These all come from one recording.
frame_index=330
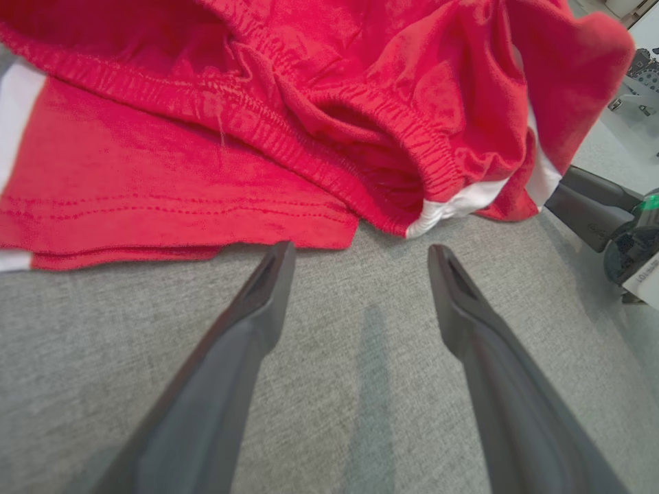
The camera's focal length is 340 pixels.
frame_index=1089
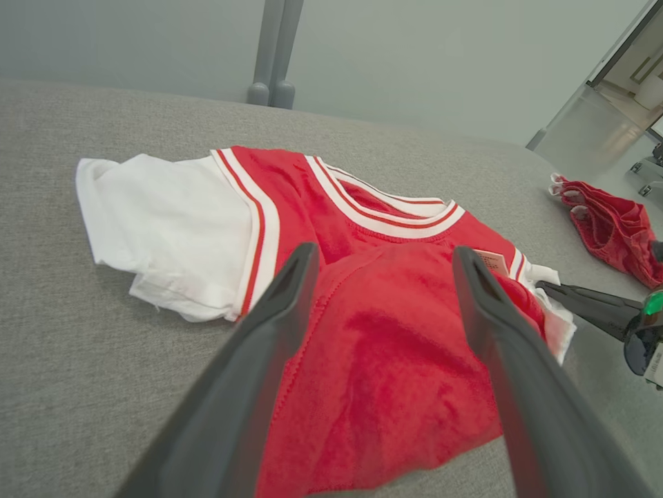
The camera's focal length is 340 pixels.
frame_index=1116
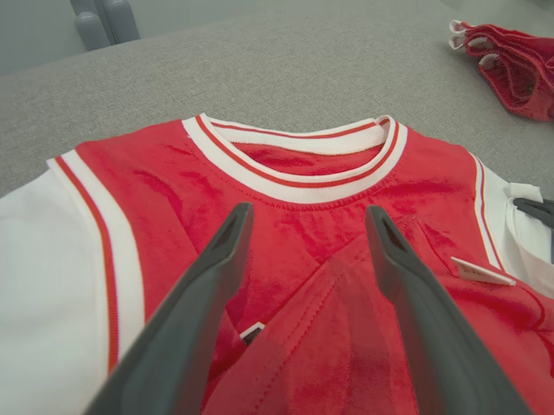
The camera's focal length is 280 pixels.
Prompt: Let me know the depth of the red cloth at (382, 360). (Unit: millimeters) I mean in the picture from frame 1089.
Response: The camera is 154 millimeters from the red cloth at (382, 360).

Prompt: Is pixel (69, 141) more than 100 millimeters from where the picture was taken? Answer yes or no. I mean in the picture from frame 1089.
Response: Yes.

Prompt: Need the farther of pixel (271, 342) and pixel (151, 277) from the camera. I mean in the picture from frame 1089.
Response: Farther: pixel (151, 277)

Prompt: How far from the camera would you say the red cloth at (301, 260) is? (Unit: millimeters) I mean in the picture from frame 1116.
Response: I'd say 163 millimeters.

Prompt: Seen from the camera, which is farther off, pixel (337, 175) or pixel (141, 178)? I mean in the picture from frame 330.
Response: Pixel (337, 175), I'd say.

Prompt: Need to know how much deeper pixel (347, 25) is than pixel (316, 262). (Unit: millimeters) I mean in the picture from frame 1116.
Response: About 137 millimeters.

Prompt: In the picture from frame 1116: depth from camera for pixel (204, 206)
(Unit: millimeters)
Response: Close to 169 millimeters.

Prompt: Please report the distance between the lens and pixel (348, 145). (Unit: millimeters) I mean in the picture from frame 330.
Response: Maybe 132 millimeters.

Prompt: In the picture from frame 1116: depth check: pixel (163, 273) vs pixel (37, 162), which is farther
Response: Pixel (37, 162), by depth.

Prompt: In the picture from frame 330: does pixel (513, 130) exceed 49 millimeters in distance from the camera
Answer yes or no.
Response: Yes.

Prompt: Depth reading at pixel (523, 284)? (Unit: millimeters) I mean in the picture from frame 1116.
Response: Depth: 156 millimeters.

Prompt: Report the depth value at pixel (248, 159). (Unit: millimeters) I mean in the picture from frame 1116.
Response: I'd estimate 182 millimeters.

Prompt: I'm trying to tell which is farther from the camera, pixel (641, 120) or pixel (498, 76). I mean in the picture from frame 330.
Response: Pixel (641, 120), by depth.

